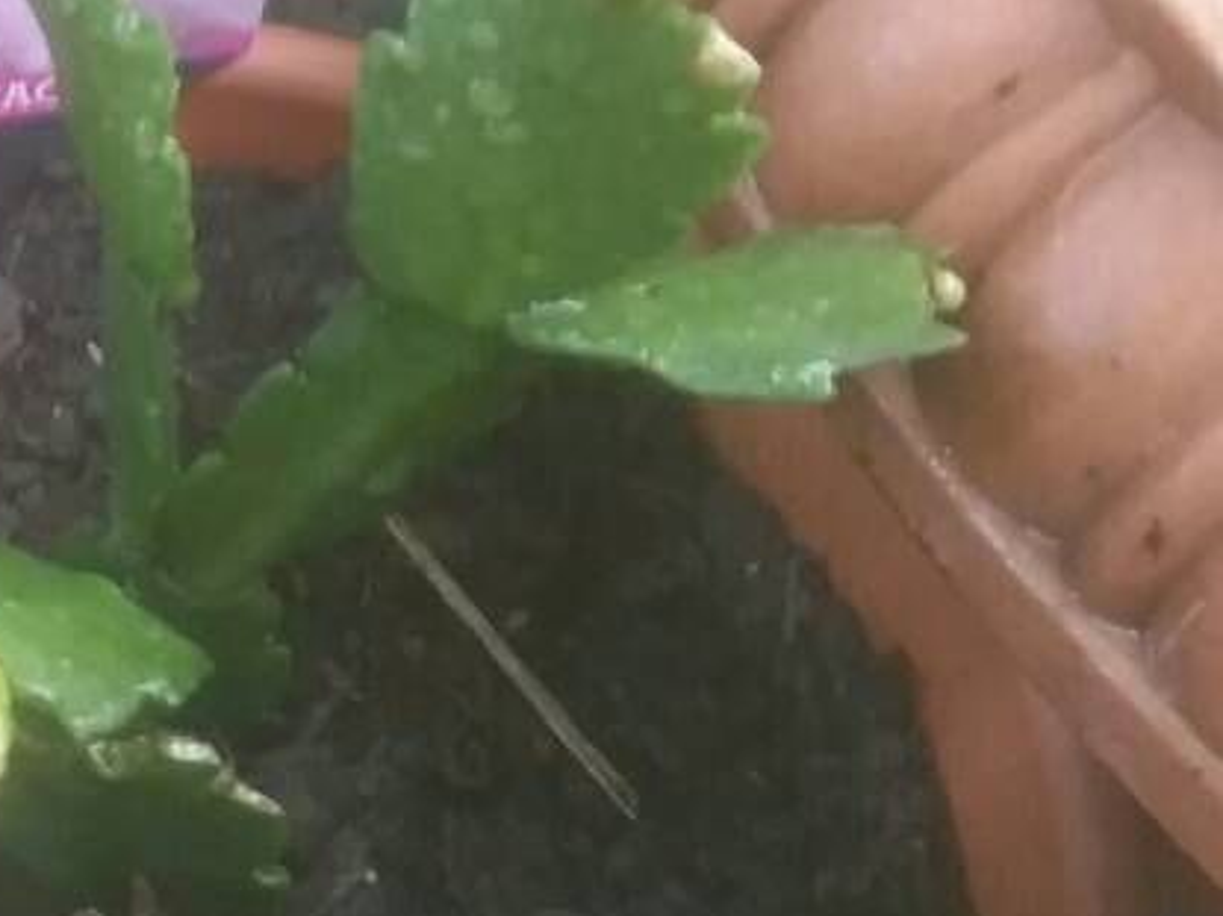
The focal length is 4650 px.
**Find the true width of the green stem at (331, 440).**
1.5 centimetres

